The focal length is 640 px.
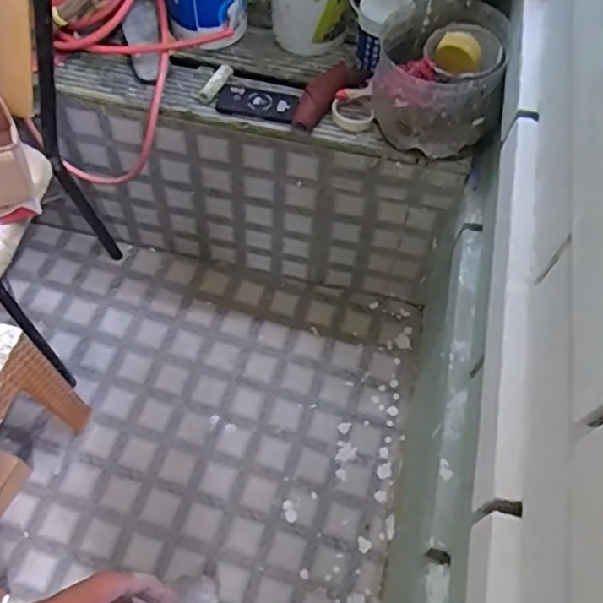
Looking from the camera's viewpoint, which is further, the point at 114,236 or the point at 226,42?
the point at 114,236

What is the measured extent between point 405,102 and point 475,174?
0.22 meters

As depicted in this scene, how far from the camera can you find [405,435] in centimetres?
155.5

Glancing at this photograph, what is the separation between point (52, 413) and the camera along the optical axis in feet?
5.03

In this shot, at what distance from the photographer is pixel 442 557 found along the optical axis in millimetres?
935

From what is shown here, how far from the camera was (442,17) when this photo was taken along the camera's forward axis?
1.21m

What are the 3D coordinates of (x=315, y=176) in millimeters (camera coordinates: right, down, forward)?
(30, -271, 1389)

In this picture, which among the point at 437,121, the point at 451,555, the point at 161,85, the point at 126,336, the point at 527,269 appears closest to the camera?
the point at 527,269

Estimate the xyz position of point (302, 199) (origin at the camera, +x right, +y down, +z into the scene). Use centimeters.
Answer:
(0.3, -23.2, 146.7)

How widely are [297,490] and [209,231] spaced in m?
0.69

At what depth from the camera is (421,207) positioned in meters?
1.40

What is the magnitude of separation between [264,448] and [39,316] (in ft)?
2.22

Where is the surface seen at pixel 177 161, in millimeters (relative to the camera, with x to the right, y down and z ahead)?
(-280, -316, 1452)

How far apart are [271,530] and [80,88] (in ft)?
3.42

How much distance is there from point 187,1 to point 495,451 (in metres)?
1.06

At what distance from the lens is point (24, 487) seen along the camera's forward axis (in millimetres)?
1425

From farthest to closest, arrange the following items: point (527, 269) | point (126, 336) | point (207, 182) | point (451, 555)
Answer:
1. point (126, 336)
2. point (207, 182)
3. point (451, 555)
4. point (527, 269)

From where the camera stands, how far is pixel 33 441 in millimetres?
1509

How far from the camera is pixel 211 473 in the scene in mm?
1495

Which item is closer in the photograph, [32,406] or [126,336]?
[32,406]

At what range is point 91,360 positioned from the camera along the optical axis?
5.299ft

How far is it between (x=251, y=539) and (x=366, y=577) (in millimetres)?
265

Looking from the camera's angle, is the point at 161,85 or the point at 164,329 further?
the point at 164,329
